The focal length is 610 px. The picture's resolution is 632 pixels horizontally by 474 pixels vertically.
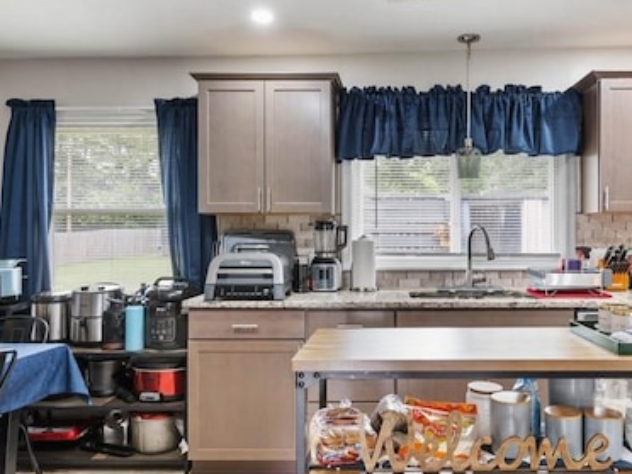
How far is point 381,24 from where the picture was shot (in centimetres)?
352

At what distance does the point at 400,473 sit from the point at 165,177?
3.04 metres

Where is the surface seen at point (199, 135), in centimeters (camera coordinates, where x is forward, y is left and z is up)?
(374, 67, 59)

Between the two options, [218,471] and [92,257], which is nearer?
[218,471]

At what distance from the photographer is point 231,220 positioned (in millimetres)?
4054

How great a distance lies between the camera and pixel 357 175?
4.01 metres

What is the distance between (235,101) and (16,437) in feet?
6.86

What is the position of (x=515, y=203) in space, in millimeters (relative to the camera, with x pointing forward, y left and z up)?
(3884, -1295, 220)

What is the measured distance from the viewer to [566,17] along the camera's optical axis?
11.0 feet

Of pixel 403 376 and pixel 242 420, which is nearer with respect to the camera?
pixel 403 376

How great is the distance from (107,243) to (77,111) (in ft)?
2.91

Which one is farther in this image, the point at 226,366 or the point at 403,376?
the point at 226,366

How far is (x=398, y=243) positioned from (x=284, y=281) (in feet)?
2.85

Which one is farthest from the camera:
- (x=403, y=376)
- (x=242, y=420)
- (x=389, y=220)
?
(x=389, y=220)

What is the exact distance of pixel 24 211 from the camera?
421cm

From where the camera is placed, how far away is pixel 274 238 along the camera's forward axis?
3.88m

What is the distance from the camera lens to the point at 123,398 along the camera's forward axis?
143 inches

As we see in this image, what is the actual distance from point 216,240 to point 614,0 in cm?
266

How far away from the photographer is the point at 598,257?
3710mm

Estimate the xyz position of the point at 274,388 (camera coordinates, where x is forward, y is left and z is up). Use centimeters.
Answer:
(326, 22, -81)

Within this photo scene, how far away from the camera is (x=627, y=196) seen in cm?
339

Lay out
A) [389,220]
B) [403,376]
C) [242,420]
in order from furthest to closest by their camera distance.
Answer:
[389,220] > [242,420] > [403,376]

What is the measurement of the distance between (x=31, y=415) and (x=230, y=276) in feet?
4.96
